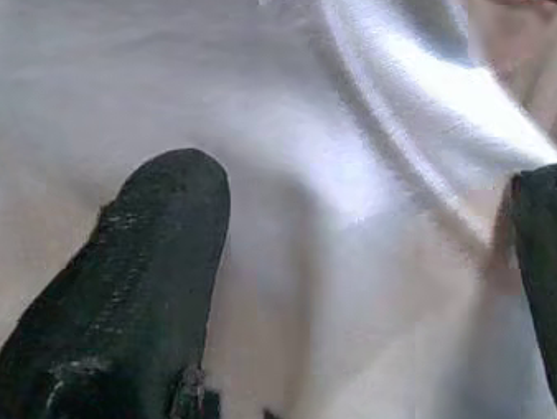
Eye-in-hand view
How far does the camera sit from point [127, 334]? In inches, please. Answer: The camera sees point [127, 334] at a depth of 2.5 inches.
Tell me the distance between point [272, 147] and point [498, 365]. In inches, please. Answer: The Euclidean distance from point [272, 147] to point [498, 365] measures 2.0 inches.
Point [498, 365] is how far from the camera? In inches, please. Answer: Along the camera's viewing axis, point [498, 365] is 4.0 inches out.
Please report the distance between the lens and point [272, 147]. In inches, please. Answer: Point [272, 147] is at a depth of 4.6 inches.
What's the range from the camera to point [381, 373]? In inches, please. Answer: Measured from the camera, point [381, 373] is 4.3 inches away.
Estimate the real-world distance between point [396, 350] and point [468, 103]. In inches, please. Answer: A string stretched from point [396, 350] to point [468, 103] would measure 1.6 inches.
